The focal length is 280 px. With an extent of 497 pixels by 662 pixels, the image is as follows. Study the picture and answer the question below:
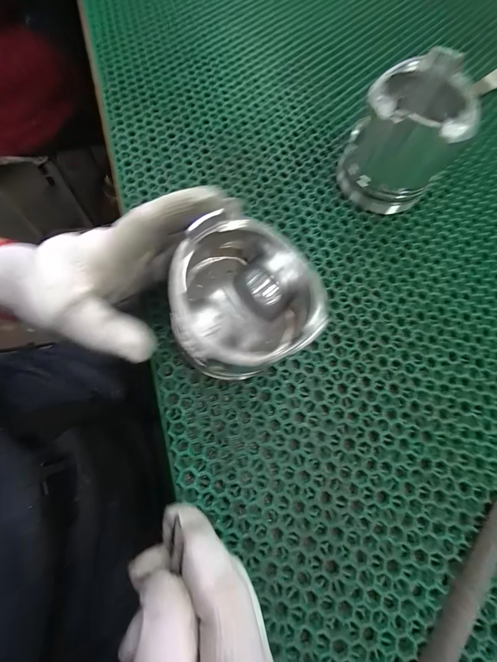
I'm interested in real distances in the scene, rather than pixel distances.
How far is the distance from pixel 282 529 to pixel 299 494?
0.085 ft

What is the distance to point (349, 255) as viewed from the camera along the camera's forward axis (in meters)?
0.27

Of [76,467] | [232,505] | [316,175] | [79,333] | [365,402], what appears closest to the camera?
[79,333]

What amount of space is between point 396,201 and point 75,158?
2.645 feet

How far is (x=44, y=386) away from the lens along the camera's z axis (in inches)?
13.50

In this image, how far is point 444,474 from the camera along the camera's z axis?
0.21m

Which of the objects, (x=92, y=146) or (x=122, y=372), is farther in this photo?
(x=92, y=146)

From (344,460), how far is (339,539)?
0.05 metres

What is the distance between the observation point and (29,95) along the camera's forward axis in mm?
514

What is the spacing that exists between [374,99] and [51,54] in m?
0.59

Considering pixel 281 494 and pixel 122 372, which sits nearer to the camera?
pixel 281 494

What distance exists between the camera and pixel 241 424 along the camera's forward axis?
0.22 metres

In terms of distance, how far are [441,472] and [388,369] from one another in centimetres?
8.6

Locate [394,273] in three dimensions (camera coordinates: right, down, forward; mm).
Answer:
(140, -55, 265)

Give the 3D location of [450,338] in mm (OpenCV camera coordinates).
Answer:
(180, 7, 247)

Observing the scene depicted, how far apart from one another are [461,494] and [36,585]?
0.30 m

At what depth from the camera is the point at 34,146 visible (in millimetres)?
662

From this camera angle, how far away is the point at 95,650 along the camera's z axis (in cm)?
20.3

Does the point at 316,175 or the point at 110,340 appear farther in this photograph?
the point at 316,175

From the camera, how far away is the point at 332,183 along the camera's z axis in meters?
0.29

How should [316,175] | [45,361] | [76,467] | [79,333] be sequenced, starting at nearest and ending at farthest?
[79,333] < [76,467] < [316,175] < [45,361]

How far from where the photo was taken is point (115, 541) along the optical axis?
10.21 inches

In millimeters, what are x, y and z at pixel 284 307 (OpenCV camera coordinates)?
(26, -17, 203)
